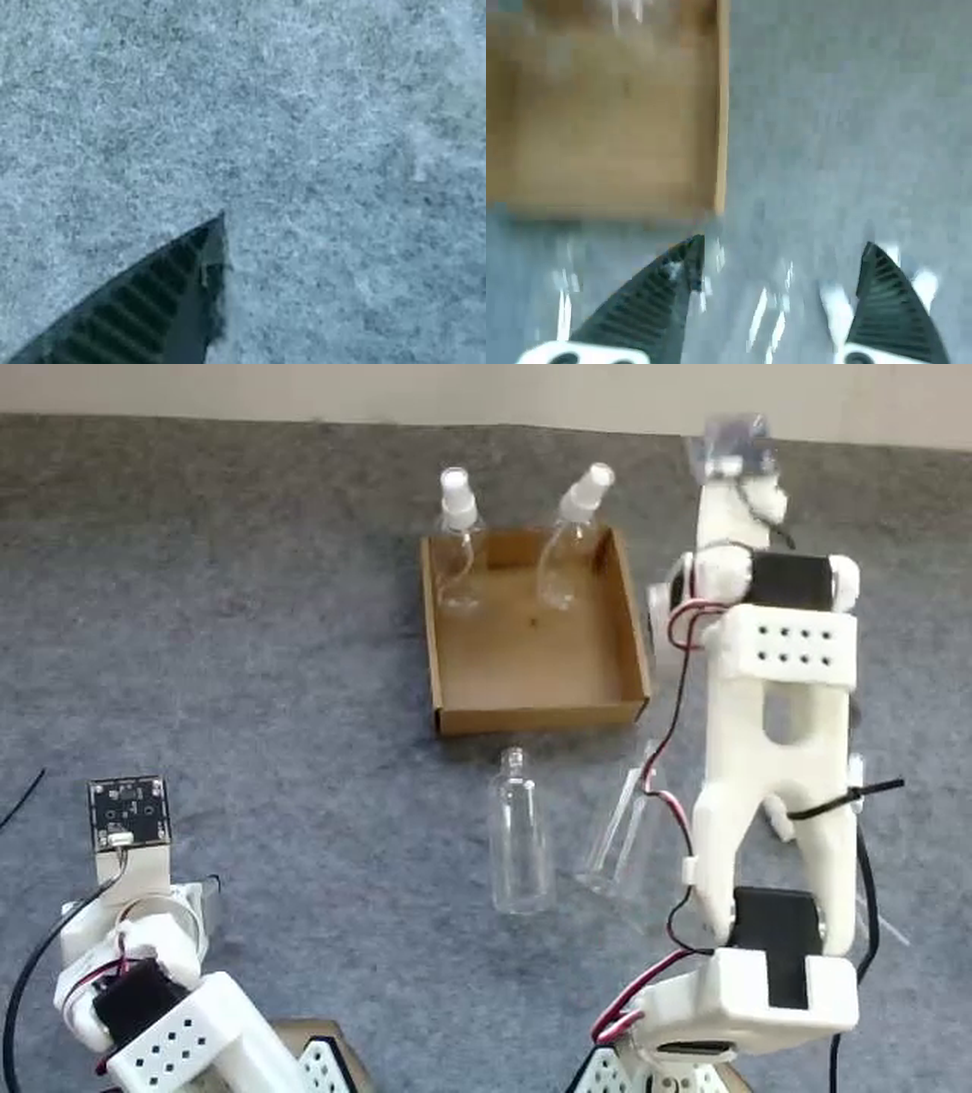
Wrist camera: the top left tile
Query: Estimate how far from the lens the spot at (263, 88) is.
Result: 15 cm
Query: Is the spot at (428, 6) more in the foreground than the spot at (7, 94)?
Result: Yes
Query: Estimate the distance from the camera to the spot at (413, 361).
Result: 14 cm
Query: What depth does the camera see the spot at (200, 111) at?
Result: 15 cm
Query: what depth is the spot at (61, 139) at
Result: 17 cm
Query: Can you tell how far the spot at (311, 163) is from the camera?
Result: 14 cm
